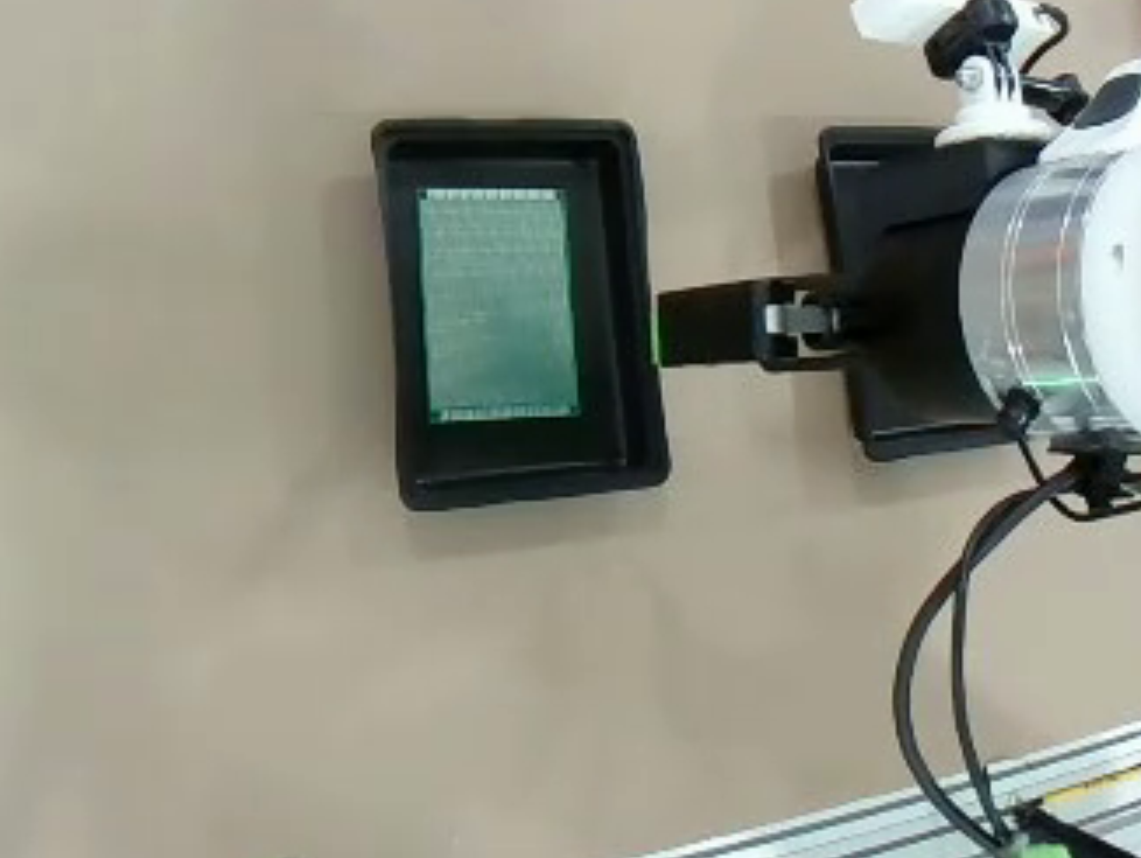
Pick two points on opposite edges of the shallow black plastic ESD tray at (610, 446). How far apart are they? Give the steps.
Actual size ~ 19.1 cm
Edge pixels: (506, 122), (535, 499)
Apparent size = sqrt((535 - 506)**2 + (499 - 122)**2) = 378 px
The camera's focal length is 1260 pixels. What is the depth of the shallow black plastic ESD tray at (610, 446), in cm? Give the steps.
Distance = focal length * actual size / apparent size = 1260 * 19.1 / 378 = 63.7 cm
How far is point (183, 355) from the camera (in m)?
0.58
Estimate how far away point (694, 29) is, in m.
0.68
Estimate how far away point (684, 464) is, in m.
0.68
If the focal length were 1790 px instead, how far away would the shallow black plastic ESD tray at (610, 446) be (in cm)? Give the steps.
Distance = focal length * actual size / apparent size = 1790 * 19.1 / 378 = 90.4 cm
